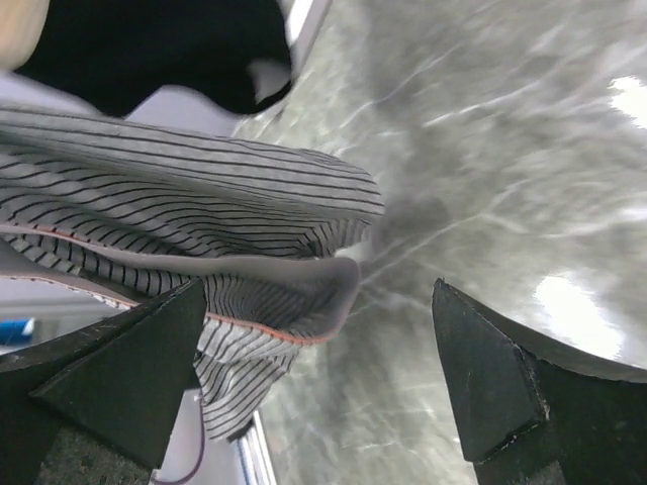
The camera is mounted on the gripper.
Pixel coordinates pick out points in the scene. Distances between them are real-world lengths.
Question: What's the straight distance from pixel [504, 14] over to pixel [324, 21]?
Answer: 22 cm

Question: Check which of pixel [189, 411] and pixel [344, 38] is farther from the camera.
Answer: Pixel [189, 411]

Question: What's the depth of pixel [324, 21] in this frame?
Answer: 41 cm

